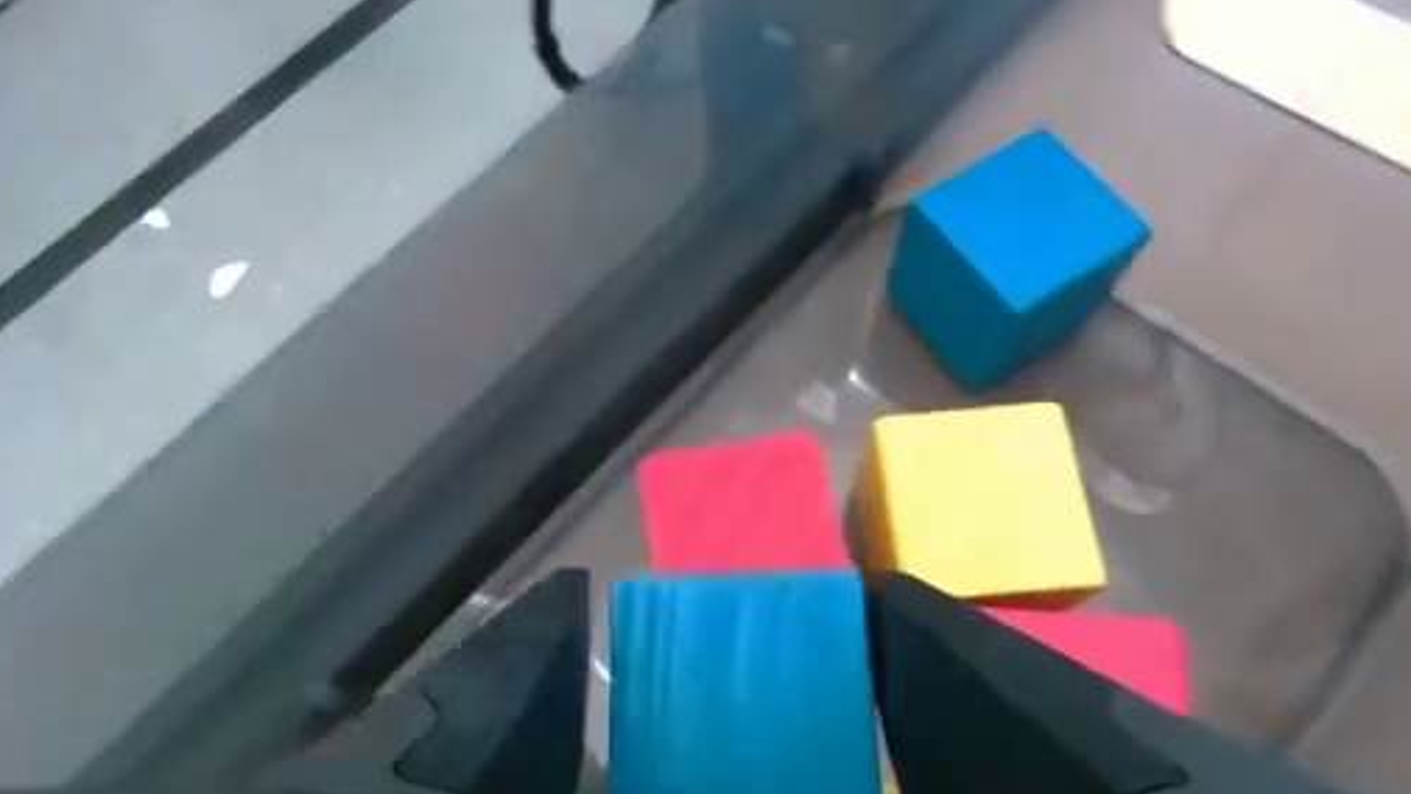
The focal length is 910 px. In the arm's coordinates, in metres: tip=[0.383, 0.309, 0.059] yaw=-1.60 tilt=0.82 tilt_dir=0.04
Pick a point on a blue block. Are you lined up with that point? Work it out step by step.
Blue block: pixel (741, 705)
Where the gripper would land if it went straight down: (730, 625)
Error right in the image ≈ 0.000 m
Error up in the image ≈ -0.010 m
Image right, in the arm's axes = (cos(yaw), sin(yaw)) = (cos(-1.60), sin(-1.60)) = (-0.029, -1.000)
Image up, in the arm's axes = (-sin(yaw), cos(yaw)) = (1.000, -0.029)
Move = error right * image right + error up * image up = 0.000 * (-0.029, -1.000) + (-0.010) * (1.000, -0.029) = (-0.010, 0.000) m
New position = tip + move = (0.383, 0.309) + (-0.010, 0.000) = (0.373, 0.309) m
Length of the move = sqrt((-0.010)^2 + 0.000^2) = 0.010 m
Lined up (within 0.02 m)? 0.010 < 0.02, so yes
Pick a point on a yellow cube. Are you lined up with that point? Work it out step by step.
Yellow cube: pixel (970, 496)
Where the gripper would land if it went straight down: (730, 625)
Error right in the image ≈ 0.037 m
Error up in the image ≈ 0.025 m
Image right, in the arm's axes = (cos(yaw), sin(yaw)) = (cos(-1.60), sin(-1.60)) = (-0.029, -1.000)
Image up, in the arm's axes = (-sin(yaw), cos(yaw)) = (1.000, -0.029)
Move = error right * image right + error up * image up = 0.037 * (-0.029, -1.000) + 0.025 * (1.000, -0.029) = (0.024, -0.038) m
New position = tip + move = (0.383, 0.309) + (0.024, -0.038) = (0.407, 0.271) m
Length of the move = sqrt(0.024^2 + (-0.038)^2) = 0.045 m
Lined up (within 0.02 m)? 0.045 >= 0.02, so no
